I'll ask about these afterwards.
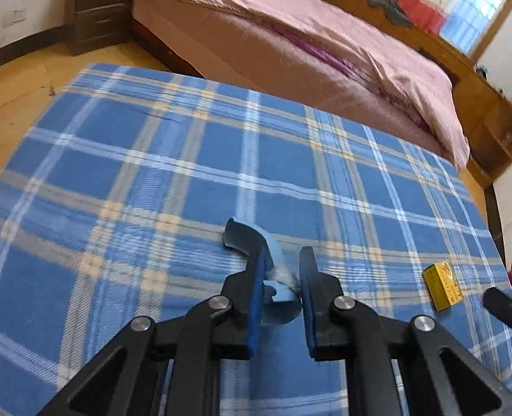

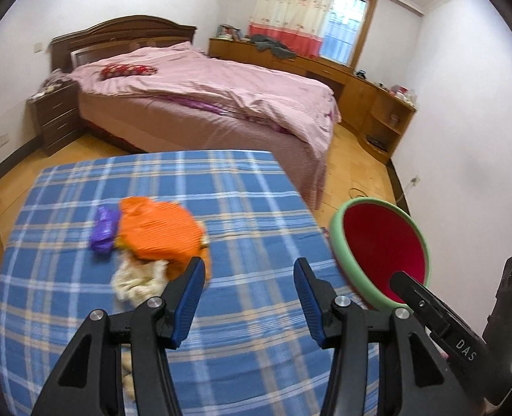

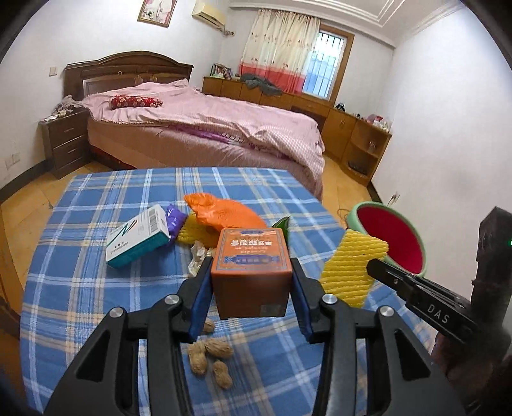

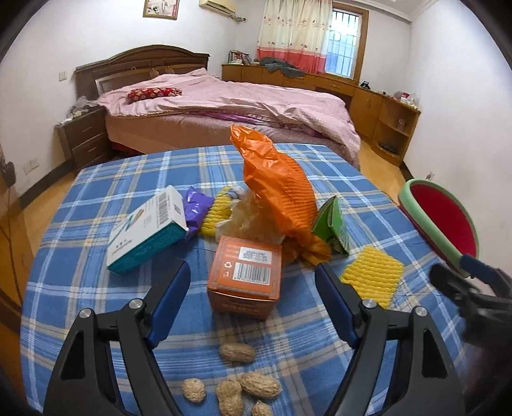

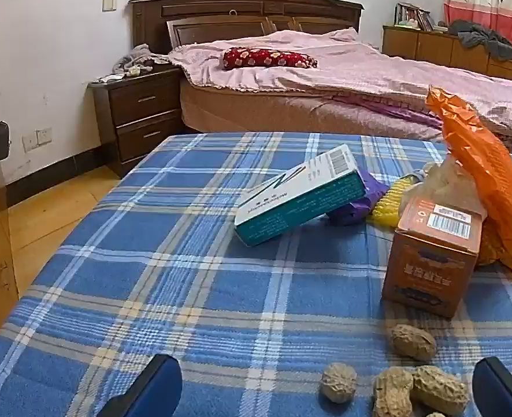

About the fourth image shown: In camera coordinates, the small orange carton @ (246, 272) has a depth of one hundred seventeen millimetres.
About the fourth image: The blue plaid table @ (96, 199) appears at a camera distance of two hundred twenty-seven millimetres.
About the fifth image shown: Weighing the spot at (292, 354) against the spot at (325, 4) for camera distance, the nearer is the spot at (292, 354).
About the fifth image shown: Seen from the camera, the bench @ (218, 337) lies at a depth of one hundred seventy-three millimetres.
